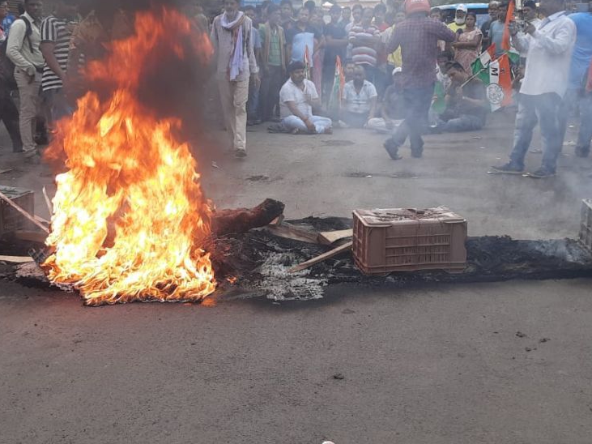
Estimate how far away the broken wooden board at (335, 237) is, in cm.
529.7
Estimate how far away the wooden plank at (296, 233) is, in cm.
552.0
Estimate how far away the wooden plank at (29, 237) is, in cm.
537.1
